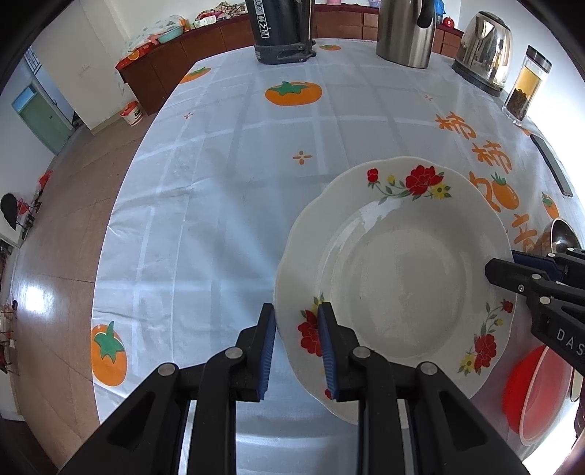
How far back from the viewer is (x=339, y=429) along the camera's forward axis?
137 millimetres

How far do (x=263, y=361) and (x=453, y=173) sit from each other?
16.2cm

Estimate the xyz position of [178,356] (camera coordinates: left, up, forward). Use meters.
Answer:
(0.107, -0.097, 0.172)

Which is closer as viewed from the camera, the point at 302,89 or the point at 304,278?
the point at 304,278

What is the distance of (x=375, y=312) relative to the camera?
0.467ft

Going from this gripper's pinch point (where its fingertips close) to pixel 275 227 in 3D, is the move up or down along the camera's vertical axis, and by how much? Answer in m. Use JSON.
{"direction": "up", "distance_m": 0.057}

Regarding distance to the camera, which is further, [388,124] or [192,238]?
[388,124]

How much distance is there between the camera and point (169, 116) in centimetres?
32.3

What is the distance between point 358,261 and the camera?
0.478 feet

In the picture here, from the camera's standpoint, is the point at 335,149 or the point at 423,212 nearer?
the point at 423,212

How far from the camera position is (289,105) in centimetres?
27.8

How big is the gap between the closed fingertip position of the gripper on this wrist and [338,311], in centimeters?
2.9

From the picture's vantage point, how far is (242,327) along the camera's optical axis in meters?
0.177

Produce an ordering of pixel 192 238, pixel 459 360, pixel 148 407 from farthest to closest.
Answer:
pixel 192 238
pixel 459 360
pixel 148 407

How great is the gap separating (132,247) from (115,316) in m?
0.088

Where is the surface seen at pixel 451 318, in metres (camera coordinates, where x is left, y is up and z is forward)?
(-0.119, -0.051, 0.134)

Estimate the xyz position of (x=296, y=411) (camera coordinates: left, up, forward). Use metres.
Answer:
(-0.001, -0.129, 0.147)

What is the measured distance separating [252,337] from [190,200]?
0.656 ft

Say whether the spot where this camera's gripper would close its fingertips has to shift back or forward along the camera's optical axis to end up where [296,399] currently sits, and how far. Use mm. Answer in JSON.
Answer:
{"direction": "forward", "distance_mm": 21}

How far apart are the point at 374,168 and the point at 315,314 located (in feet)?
0.312

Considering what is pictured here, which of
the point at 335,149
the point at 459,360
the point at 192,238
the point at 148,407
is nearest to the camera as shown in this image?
the point at 148,407

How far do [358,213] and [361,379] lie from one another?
9.9cm

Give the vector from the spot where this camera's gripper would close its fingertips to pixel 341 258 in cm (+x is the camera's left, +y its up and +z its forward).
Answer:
(-3.0, 3.0, 1.1)

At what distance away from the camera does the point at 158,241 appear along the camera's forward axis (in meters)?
0.219

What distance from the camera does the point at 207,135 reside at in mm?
274

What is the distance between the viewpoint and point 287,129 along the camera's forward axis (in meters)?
0.256

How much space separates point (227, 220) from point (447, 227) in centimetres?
19.7
